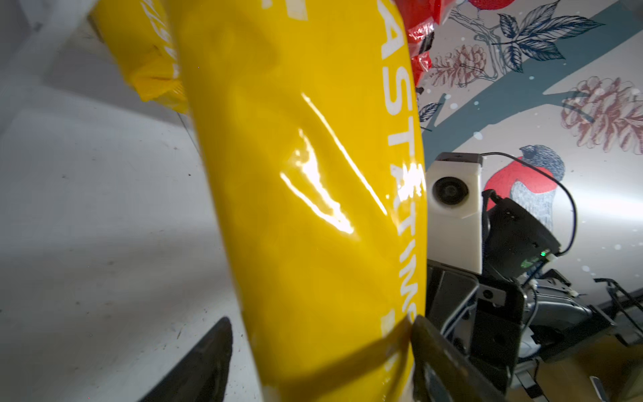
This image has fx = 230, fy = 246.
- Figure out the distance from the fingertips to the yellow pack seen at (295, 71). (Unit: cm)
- 8.8cm
